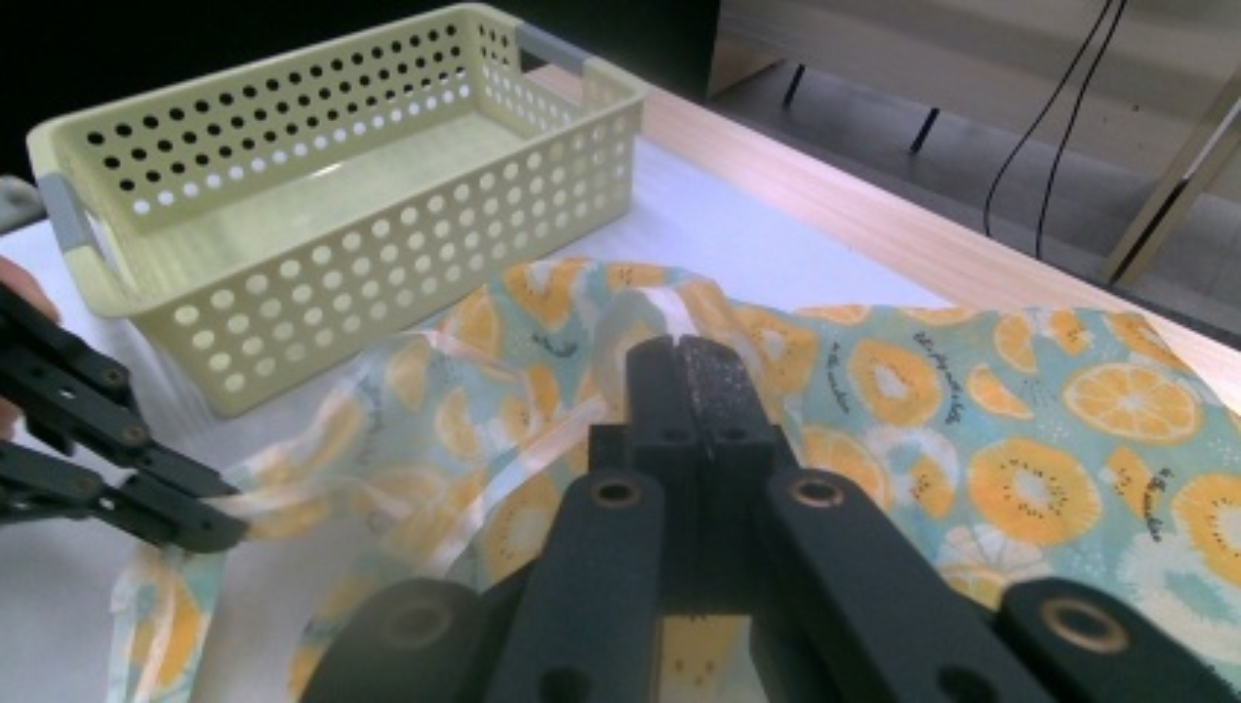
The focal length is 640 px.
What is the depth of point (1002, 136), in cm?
171.7
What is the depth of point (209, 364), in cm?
28.6
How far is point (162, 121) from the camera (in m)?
0.40
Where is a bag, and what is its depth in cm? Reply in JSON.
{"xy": [1028, 426], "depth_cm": 28.5}
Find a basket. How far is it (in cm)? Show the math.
Position in the image: (364, 221)
Edge pixels: (78, 286), (638, 127)
Size in pixels = sqrt((638 - 78)^2 + (286 - 127)^2) = 582 px
Physical size ≈ 28.1 cm
Depth = focal length * physical size / size in pixels = 640 * 28.1 / 582 = 30.9 cm
